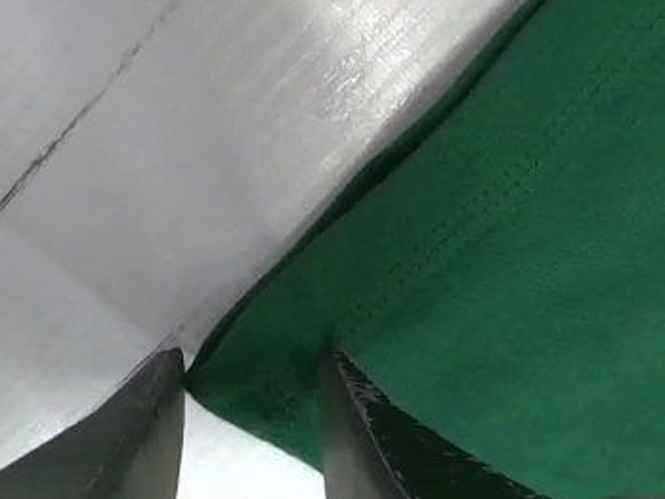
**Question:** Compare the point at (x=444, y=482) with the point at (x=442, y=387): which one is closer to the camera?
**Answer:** The point at (x=444, y=482) is closer to the camera.

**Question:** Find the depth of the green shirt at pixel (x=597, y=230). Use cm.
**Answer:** Around 15.2 cm.

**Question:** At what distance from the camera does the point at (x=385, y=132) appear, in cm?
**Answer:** I'd say 13.7 cm.

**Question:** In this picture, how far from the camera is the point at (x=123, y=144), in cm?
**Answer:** I'd say 12.7 cm.

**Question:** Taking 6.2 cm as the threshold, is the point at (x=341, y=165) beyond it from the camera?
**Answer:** yes

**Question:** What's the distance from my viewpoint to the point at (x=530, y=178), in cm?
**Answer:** Roughly 14.5 cm from the viewpoint.

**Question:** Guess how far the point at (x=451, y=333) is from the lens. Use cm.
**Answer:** I'd say 15.5 cm.

